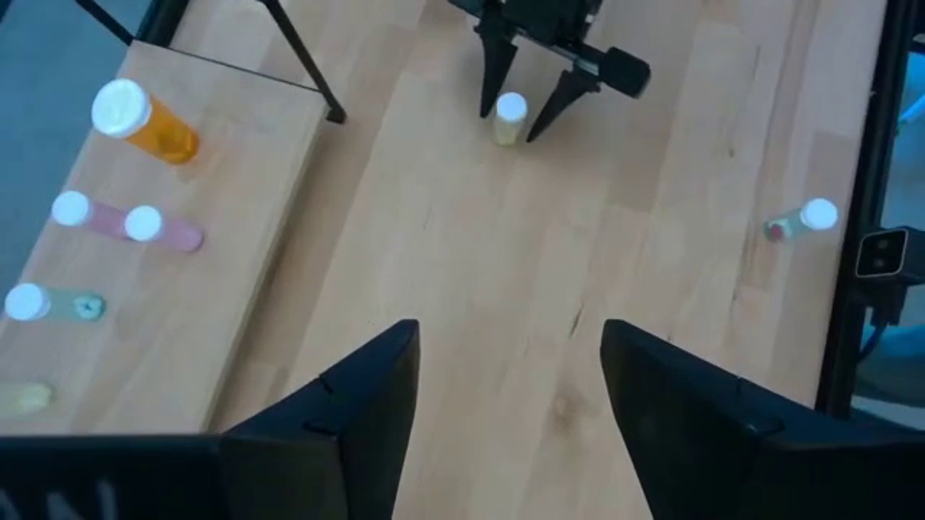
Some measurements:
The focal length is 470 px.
shift to point the jaws at the orange bottle at (133, 117) ... Left by 260 millimetres, then up by 40 millimetres.
required lateral move for the pink bottle at (149, 228) ... Left.
lens-to-pink bottle at (149, 228) distance ... 345 millimetres.
forward distance from fingertips along the approach axis to the orange bottle at (133, 117) ... 265 millimetres.
